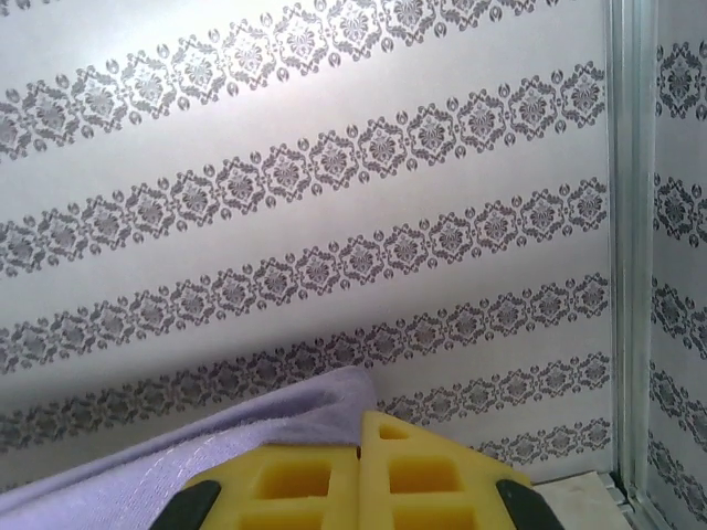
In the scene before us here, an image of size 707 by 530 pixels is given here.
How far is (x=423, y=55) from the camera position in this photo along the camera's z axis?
469mm

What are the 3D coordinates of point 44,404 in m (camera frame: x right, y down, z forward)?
(-0.466, 0.204, 0.648)

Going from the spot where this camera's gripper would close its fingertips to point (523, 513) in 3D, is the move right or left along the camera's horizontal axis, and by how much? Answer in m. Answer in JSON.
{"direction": "right", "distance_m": 0.021}

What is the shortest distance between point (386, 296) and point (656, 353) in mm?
369

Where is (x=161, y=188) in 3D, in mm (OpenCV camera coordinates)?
(-232, -99, 523)

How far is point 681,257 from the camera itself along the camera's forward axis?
47.7 cm

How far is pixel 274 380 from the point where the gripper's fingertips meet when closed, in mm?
579

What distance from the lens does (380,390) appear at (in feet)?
2.16

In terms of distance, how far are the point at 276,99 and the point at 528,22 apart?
0.28 m

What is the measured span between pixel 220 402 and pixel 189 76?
454 millimetres

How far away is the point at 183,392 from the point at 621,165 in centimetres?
66.2

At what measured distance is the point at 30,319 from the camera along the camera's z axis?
58.9 centimetres

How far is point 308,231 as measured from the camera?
55.1 cm

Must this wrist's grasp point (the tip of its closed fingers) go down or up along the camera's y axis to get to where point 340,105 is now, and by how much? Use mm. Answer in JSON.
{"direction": "up", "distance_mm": 221}

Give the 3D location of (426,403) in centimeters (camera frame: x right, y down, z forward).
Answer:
(11.3, 20.7, 67.2)

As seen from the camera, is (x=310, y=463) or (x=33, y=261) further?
(x=33, y=261)

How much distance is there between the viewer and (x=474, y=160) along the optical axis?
0.52 m

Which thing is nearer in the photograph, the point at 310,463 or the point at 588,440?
the point at 310,463

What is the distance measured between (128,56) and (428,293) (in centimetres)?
45.1

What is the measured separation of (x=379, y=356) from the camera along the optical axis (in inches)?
24.94

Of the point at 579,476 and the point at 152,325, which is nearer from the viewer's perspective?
the point at 152,325

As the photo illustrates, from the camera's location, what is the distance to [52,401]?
646mm

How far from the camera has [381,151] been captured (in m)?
0.51

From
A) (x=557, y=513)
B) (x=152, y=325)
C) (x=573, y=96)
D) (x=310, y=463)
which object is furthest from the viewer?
(x=557, y=513)

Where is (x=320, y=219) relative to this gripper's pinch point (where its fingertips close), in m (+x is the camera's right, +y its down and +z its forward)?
(-0.042, -0.099, 0.452)

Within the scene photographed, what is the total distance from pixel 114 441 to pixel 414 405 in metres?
0.48

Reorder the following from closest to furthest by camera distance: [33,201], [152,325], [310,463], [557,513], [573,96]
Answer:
[310,463] → [573,96] → [33,201] → [152,325] → [557,513]
